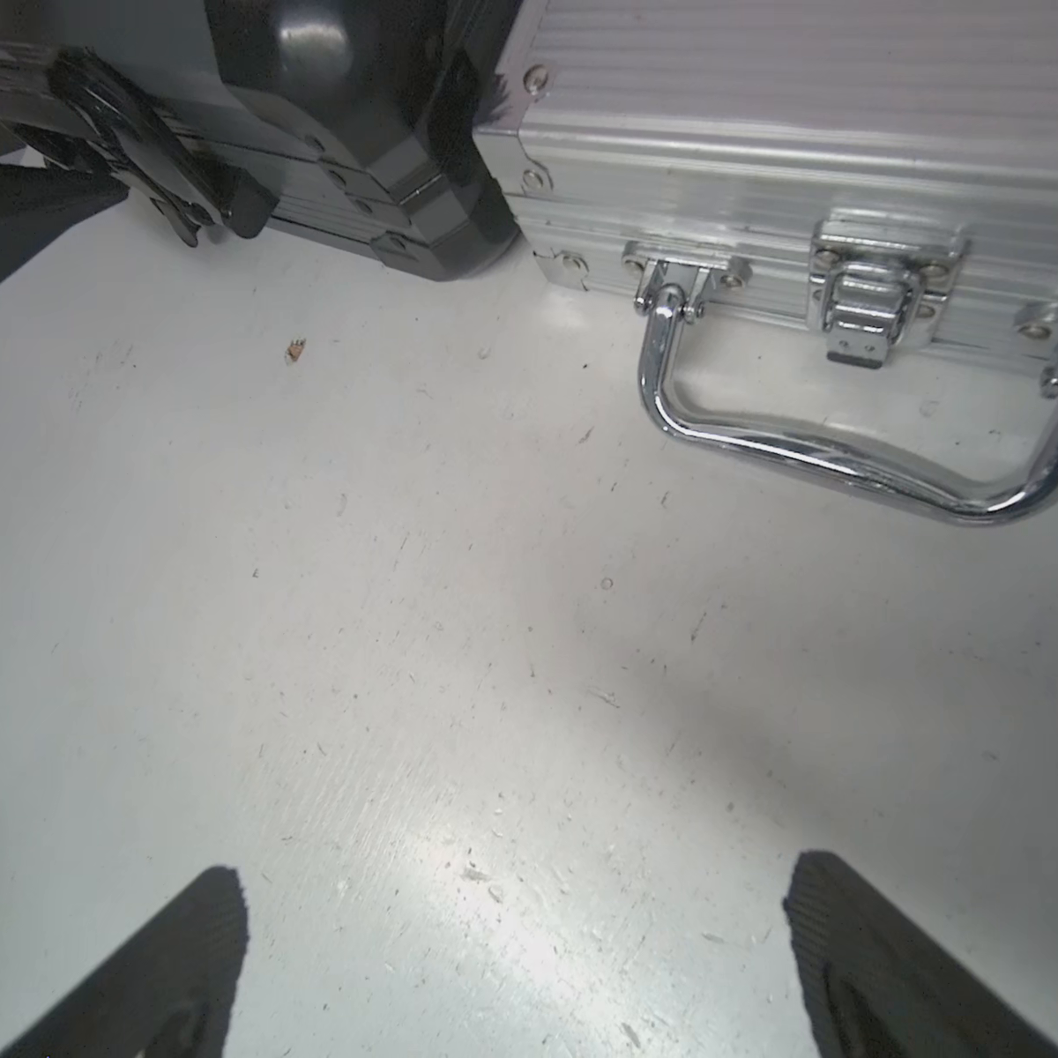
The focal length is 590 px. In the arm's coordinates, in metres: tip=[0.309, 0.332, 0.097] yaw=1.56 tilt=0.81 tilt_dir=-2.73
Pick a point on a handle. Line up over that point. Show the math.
Handle: at (874, 460)
Going straight down, the gripper lands at: (590, 807)
Gap right in the picture ≈ 0.078 m
Gap up in the picture ≈ 0.083 m
Picture right, in the arm's axes = (cos(yaw), sin(yaw)) = (cos(1.56), sin(1.56)) = (0.011, 1.000)
Picture up, in the arm's axes = (-sin(yaw), cos(yaw)) = (-1.000, 0.011)
Move = gap right × picture right + gap up × picture up = 0.078 × (0.011, 1.000) + 0.083 × (-1.000, 0.011) = (-0.082, 0.079) m
Goal = tip + move = (0.309, 0.332) + (-0.082, 0.079) = (0.227, 0.411) m
Distance to move = √((-0.082)² + 0.079²) = 0.114 m
Lined up before moving (within 0.02 m)? 0.114 ≥ 0.02, so no
